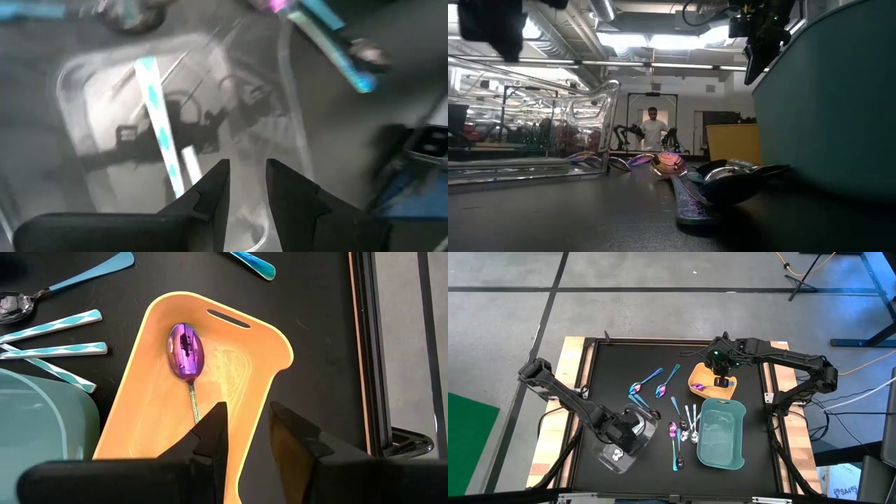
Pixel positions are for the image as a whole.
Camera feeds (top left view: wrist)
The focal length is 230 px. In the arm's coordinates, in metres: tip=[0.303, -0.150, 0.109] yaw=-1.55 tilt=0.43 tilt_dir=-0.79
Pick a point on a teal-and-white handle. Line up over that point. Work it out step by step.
Teal-and-white handle: at (162, 133)
Where the gripper would land: (200, 142)
Gap right in the image: about -0.035 m
Gap up in the image: about 0.010 m
Image right, in the arm's axes = (cos(yaw), sin(yaw)) = (cos(-1.55), sin(-1.55)) = (0.021, -1.000)
Image up, in the arm's axes = (-sin(yaw), cos(yaw)) = (1.000, 0.021)
Move = gap right * image right + gap up * image up = -0.035 * (0.021, -1.000) + 0.010 * (1.000, 0.021) = (0.009, 0.035) m
Goal = tip + move = (0.303, -0.150) + (0.009, 0.035) = (0.312, -0.115) m
Distance to move = sqrt(0.009^2 + 0.035^2) = 0.036 m
Lined up to begin with (within 0.02 m)? 0.036 >= 0.02, so no
